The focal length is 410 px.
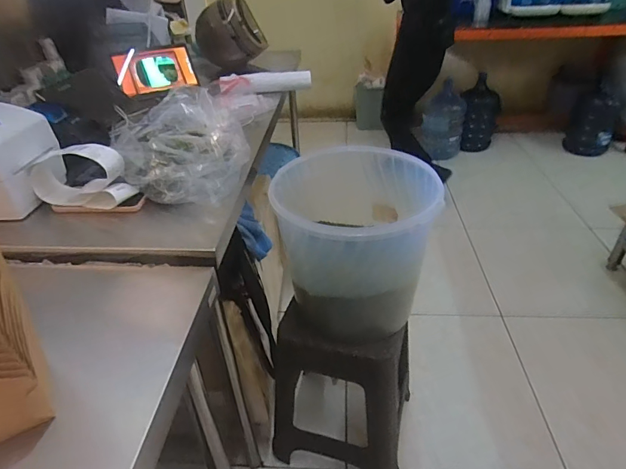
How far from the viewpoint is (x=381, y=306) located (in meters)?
0.877

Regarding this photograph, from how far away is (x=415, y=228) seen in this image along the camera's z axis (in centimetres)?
70.9

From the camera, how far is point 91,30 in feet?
4.595

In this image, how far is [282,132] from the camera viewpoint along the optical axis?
6.482 feet

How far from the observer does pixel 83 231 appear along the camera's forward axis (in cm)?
79.3

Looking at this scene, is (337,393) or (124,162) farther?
(337,393)

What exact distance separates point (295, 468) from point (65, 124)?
1.076 meters

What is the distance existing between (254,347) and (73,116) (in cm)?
70.6

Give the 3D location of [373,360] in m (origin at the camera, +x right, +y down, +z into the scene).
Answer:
(0.133, 0.276, 0.893)

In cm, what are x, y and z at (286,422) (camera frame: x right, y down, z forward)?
(-7.0, 49.6, 107.5)

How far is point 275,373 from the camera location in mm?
1051

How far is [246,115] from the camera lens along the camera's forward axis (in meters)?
1.137

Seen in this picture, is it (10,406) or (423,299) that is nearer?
(10,406)

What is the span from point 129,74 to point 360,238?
1032mm

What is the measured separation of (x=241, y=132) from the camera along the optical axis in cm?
90.7

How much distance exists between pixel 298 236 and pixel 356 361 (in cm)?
34.0

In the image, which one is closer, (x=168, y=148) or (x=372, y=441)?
(x=168, y=148)

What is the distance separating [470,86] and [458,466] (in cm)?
220.3

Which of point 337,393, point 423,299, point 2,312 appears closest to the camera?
point 2,312

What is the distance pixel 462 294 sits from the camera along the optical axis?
1.770 meters

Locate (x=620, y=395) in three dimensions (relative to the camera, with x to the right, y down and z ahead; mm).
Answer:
(933, 490, 1233)

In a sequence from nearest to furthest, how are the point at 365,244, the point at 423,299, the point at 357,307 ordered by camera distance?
the point at 365,244 → the point at 357,307 → the point at 423,299

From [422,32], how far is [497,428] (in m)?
1.717
